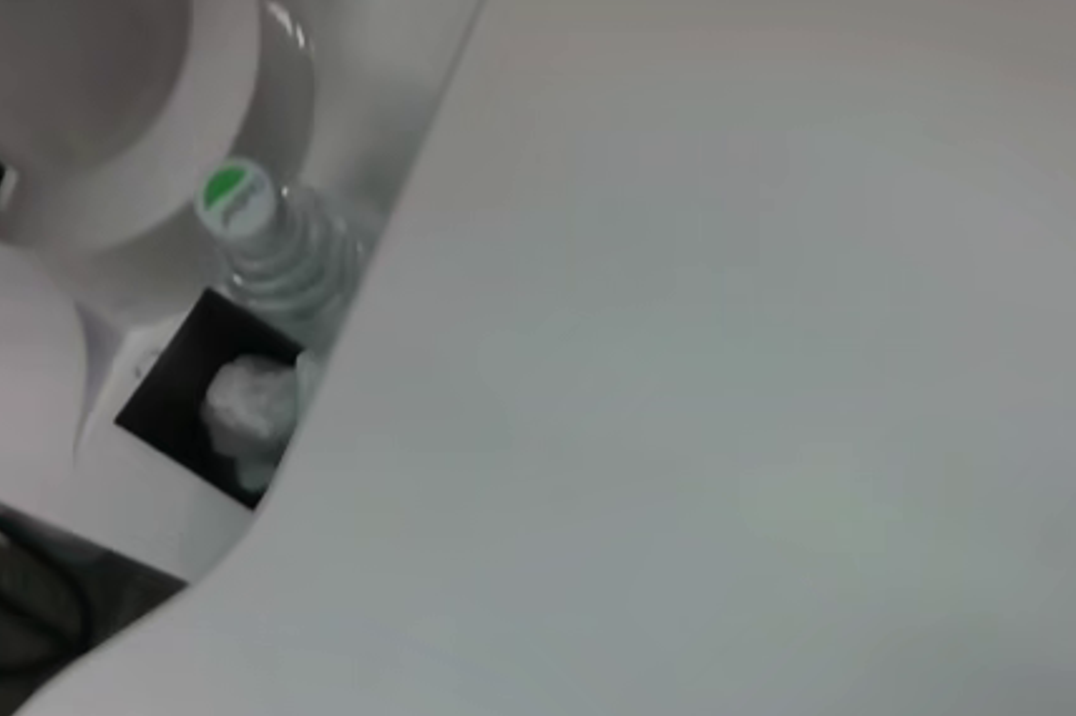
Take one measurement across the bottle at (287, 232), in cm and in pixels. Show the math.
Physical span ≈ 5.6 cm
Endpoints: (241, 302), (315, 191)
Span in pixels = √((315 - 241)² + (302 - 191)²) = 133 px
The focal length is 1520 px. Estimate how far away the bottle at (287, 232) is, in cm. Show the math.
Depth = focal length × physical span / span in pixels = 1520 × 5.6 / 133 = 64.0 cm
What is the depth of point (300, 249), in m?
0.610
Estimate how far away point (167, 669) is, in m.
0.240
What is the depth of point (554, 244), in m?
0.246
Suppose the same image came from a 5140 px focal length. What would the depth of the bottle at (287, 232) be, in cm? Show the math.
Depth = focal length × physical span / span in pixels = 5140 × 5.6 / 133 = 216.4 cm
